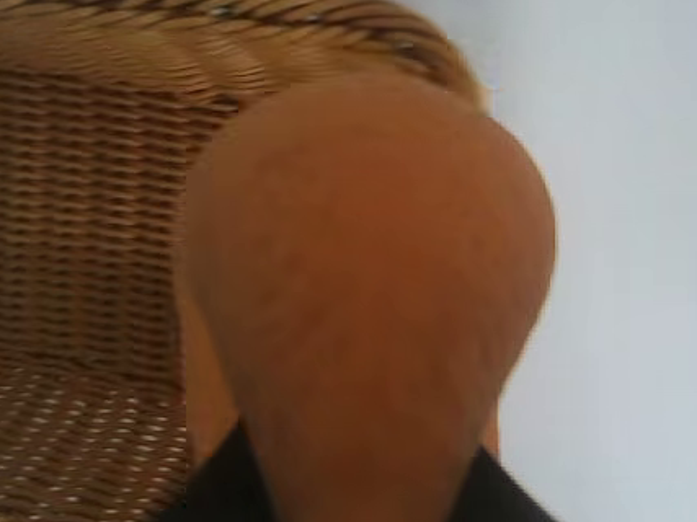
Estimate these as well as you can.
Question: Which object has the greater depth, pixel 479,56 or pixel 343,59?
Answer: Pixel 479,56.

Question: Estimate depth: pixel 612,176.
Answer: 0.296 m.

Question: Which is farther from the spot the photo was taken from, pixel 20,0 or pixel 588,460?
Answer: Pixel 588,460.

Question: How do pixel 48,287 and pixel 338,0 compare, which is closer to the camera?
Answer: Pixel 338,0.

